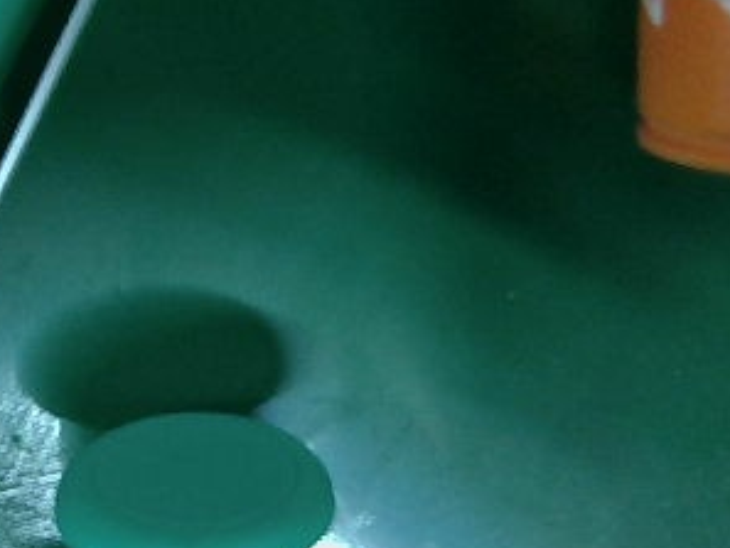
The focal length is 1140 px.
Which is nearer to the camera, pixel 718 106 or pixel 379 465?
pixel 718 106

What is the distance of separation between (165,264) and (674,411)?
0.082m

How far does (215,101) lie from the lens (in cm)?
15.8

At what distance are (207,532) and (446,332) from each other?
0.051 meters

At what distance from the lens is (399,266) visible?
0.559 ft

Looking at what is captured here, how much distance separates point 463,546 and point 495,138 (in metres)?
0.065

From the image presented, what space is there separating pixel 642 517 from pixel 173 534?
82mm

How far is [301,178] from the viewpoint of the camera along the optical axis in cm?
16.4

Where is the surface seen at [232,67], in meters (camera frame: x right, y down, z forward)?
(-0.018, -0.028, 0.158)

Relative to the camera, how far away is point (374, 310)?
0.172 meters

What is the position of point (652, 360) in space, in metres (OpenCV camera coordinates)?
(0.043, 0.013, 0.182)

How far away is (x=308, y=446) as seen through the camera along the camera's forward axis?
0.176 meters

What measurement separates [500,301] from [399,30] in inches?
1.69

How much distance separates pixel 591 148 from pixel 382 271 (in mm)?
34

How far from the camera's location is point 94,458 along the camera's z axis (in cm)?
15.7

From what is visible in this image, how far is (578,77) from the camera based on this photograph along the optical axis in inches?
6.59

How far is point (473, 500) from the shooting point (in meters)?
0.183

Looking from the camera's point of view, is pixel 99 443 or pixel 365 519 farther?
pixel 365 519

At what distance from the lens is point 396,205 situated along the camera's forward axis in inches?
6.60

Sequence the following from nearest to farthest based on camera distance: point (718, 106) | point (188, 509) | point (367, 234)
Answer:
point (718, 106)
point (188, 509)
point (367, 234)

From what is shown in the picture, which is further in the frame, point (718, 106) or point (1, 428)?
point (1, 428)

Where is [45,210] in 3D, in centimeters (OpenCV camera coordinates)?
(-4.5, -0.9, 15.8)

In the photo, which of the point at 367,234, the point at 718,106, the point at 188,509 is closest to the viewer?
the point at 718,106
